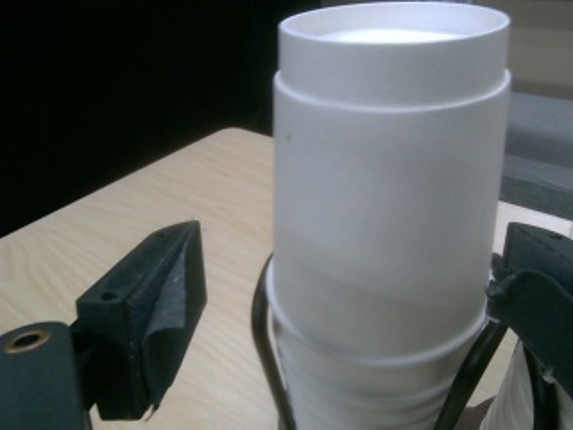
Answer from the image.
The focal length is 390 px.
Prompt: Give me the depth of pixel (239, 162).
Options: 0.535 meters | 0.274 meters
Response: 0.535 meters

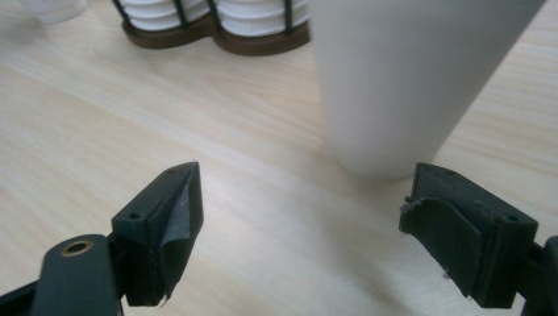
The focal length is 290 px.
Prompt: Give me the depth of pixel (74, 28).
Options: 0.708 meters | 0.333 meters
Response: 0.333 meters

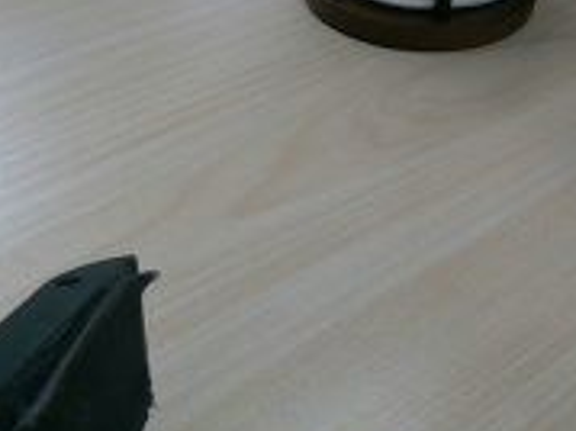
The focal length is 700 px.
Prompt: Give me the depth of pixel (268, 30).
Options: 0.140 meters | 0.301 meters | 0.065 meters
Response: 0.301 meters

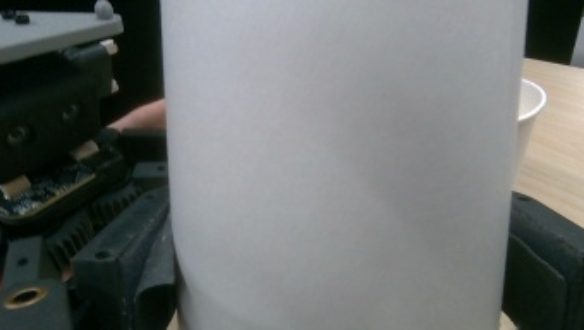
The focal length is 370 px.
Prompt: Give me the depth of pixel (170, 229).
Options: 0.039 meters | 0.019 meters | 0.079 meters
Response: 0.079 meters

